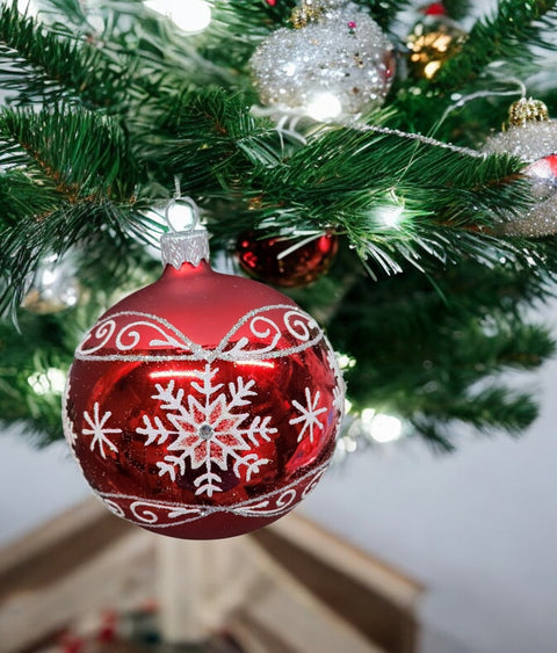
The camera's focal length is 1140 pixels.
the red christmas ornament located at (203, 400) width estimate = 0.087 meters.
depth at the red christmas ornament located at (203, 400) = 0.352 meters.
